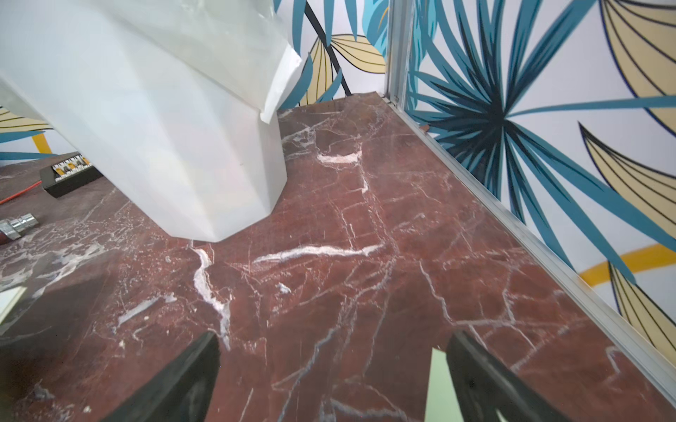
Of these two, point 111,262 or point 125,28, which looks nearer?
point 125,28

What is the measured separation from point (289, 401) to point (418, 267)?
14.3 centimetres

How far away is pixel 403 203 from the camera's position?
276 mm

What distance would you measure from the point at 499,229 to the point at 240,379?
0.265 m

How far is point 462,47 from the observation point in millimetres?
330

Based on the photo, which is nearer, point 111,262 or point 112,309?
point 112,309

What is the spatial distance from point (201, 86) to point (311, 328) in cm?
18.6

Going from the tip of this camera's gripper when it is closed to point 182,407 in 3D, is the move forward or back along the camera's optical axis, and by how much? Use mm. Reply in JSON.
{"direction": "back", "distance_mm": 19}

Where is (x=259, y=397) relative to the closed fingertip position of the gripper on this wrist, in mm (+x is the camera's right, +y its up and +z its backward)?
(-52, -73, -70)

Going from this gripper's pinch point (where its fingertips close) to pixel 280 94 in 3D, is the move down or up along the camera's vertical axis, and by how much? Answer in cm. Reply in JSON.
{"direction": "up", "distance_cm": 13.4}

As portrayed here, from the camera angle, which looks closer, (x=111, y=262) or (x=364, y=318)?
(x=364, y=318)

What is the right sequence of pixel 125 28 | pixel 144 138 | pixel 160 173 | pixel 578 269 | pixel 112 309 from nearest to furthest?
pixel 125 28
pixel 144 138
pixel 160 173
pixel 112 309
pixel 578 269

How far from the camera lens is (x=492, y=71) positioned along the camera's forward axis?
29.4cm

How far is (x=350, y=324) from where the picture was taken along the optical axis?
0.192 metres

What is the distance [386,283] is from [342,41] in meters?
0.435

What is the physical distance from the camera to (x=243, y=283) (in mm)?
225

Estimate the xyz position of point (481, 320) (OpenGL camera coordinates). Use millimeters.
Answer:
(117, -83, -186)

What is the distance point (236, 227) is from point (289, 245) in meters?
0.064

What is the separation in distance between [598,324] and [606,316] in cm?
1.5

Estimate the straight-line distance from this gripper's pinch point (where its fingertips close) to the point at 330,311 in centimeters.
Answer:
11.1

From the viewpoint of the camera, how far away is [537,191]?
27.3 centimetres

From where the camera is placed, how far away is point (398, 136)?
0.370 m

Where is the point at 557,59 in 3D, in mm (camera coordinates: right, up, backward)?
(213, 130, -224)

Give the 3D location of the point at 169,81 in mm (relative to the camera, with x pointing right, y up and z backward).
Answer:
(-102, 74, -148)

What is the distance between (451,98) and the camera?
0.378 m

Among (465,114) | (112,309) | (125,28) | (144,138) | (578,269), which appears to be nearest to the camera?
(125,28)

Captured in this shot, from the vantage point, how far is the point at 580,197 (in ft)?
0.759
